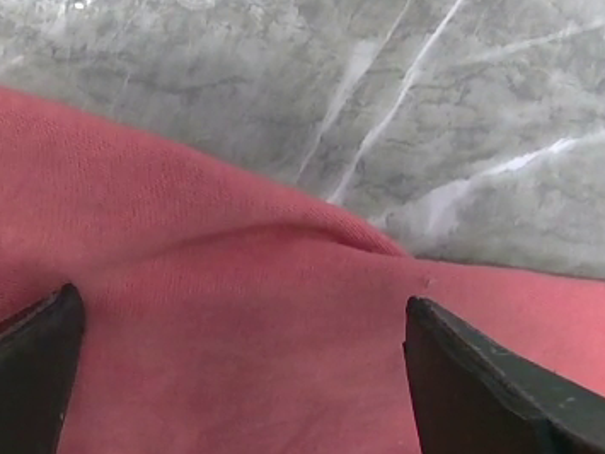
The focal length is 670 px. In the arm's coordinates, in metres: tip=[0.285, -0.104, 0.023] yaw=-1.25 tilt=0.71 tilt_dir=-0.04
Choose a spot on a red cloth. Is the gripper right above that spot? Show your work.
Red cloth: pixel (201, 432)
Going straight down, the gripper lands at: (233, 300)
Offset right in the image ≈ -0.007 m
Offset up in the image ≈ -0.036 m
Image right, in the arm's axes = (cos(yaw), sin(yaw)) = (cos(-1.25), sin(-1.25)) = (0.315, -0.949)
Image up, in the arm's axes = (-sin(yaw), cos(yaw)) = (0.949, 0.315)
Move = offset right × image right + offset up × image up = -0.007 × (0.315, -0.949) + (-0.036) × (0.949, 0.315) = (-0.036, -0.005) m
Target = tip + move = (0.285, -0.104) + (-0.036, -0.005) = (0.249, -0.109) m
Distance to move = √((-0.036)² + (-0.005)²) = 0.036 m
Lined up (within 0.02 m)? 0.036 ≥ 0.02, so no
